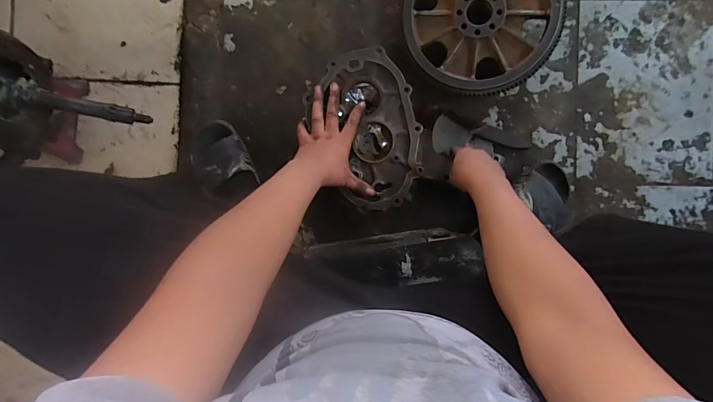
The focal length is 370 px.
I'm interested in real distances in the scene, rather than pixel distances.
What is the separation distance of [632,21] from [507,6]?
28.0 centimetres

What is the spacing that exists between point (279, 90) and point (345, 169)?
300mm

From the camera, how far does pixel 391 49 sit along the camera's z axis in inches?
30.61

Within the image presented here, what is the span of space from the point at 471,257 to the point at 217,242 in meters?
0.404

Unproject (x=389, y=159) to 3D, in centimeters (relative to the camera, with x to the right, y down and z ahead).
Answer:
(5.8, -7.3, 64.9)

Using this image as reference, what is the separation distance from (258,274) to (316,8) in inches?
24.71

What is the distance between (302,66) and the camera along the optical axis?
2.599 ft

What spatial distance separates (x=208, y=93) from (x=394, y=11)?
0.423m

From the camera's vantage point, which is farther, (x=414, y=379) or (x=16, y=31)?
(x=16, y=31)

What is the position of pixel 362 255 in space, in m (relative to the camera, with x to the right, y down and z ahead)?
(0.010, 0.089, 0.614)

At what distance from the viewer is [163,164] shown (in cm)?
81.9

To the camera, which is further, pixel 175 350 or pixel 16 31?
pixel 16 31

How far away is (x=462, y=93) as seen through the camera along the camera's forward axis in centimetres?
75.2

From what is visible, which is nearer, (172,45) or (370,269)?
(370,269)

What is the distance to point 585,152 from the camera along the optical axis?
0.786 meters

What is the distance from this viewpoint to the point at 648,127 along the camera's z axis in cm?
77.6

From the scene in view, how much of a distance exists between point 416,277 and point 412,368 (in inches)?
11.95

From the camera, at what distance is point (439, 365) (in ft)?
1.045

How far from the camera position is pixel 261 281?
38.3cm

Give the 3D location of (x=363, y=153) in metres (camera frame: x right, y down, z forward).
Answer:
(0.012, -0.088, 0.691)

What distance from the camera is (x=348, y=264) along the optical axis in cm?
61.7

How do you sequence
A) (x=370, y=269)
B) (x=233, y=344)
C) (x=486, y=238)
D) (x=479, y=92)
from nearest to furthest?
(x=233, y=344)
(x=486, y=238)
(x=370, y=269)
(x=479, y=92)

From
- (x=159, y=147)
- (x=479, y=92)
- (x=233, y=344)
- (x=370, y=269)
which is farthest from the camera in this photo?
(x=159, y=147)
